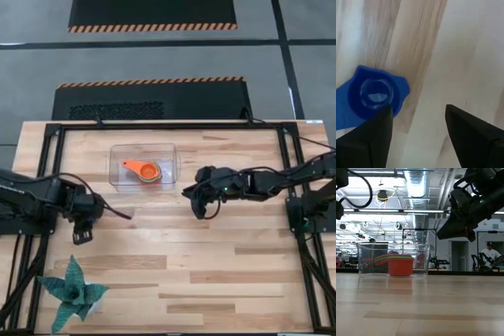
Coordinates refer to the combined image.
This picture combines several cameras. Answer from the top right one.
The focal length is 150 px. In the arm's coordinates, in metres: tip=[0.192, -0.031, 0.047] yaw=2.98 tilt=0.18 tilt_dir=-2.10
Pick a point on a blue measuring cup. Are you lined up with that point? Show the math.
Blue measuring cup: at (373, 95)
Where the gripper would land: (410, 93)
Offset right in the picture ≈ -0.038 m
Offset up in the picture ≈ 0.002 m
Picture right, in the arm's axes = (cos(yaw), sin(yaw)) = (cos(2.98), sin(2.98)) = (-0.987, 0.161)
Picture up, in the arm's axes = (-sin(yaw), cos(yaw)) = (-0.161, -0.987)
Move = offset right × picture right + offset up × picture up = -0.038 × (-0.987, 0.161) + 0.002 × (-0.161, -0.987) = (0.037, -0.008) m
New position = tip + move = (0.192, -0.031) + (0.037, -0.008) = (0.229, -0.039) m
Length of the move = √(0.037² + (-0.008)²) = 0.038 m
Lined up (within 0.02 m)? 0.038 ≥ 0.02, so no
